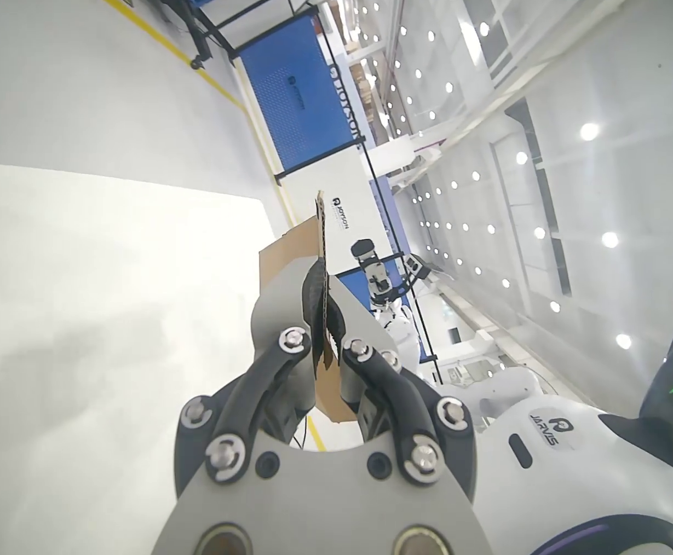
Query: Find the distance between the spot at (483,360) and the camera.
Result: 6.05 m.
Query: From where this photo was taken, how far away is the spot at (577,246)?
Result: 4.21 m.
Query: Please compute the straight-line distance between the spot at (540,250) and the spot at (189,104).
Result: 5.92 m.
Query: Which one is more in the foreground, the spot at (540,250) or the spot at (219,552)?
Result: The spot at (219,552).
